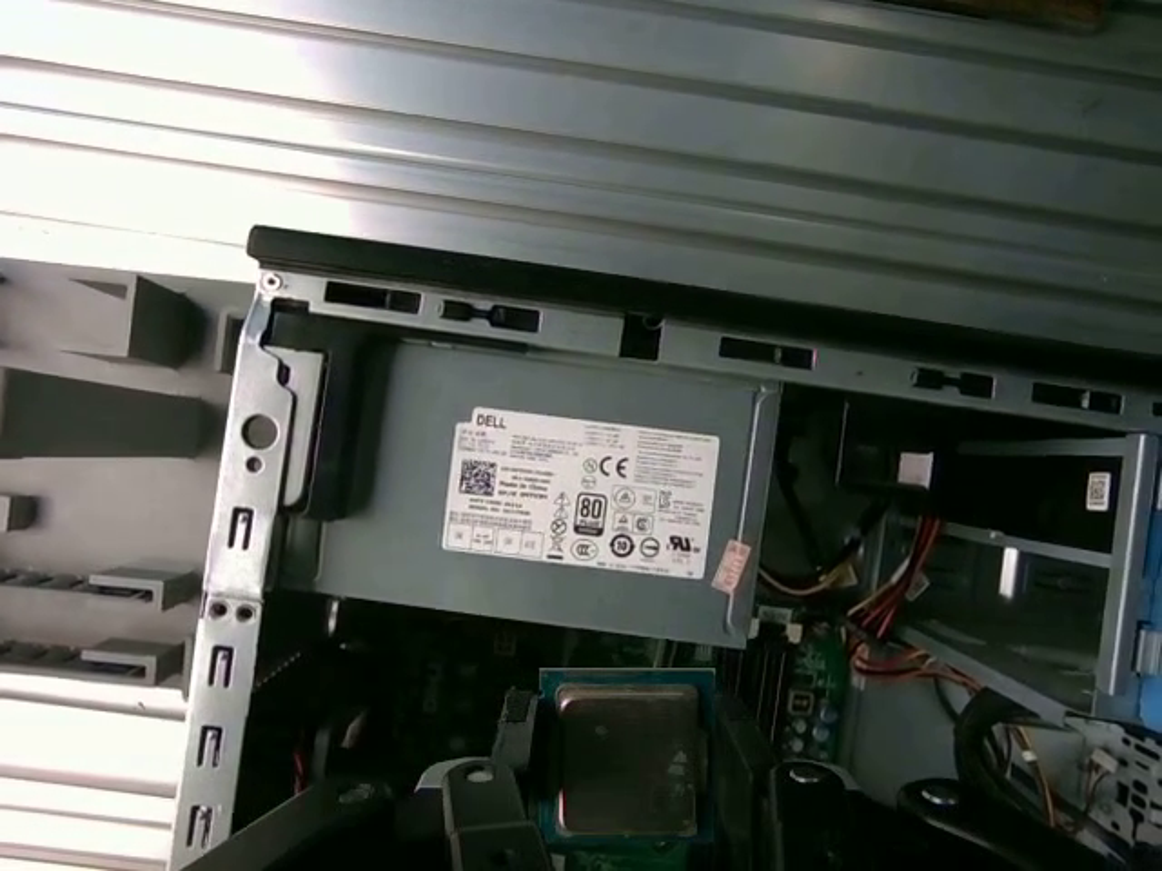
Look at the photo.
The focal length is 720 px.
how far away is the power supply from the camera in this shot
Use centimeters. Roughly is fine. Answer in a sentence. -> The power supply appears at a camera distance of 21 cm.
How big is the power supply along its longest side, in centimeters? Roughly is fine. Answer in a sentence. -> In real life, the power supply is about 12 cm long.
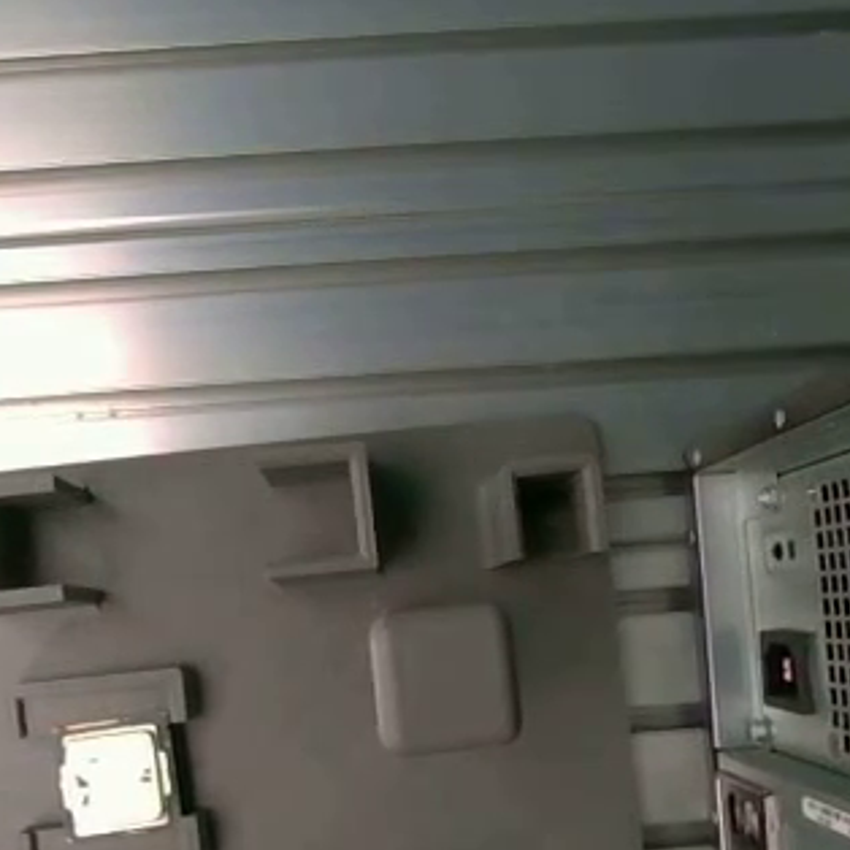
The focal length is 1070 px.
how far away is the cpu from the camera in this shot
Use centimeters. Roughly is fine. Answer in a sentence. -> The cpu appears at a camera distance of 34 cm.
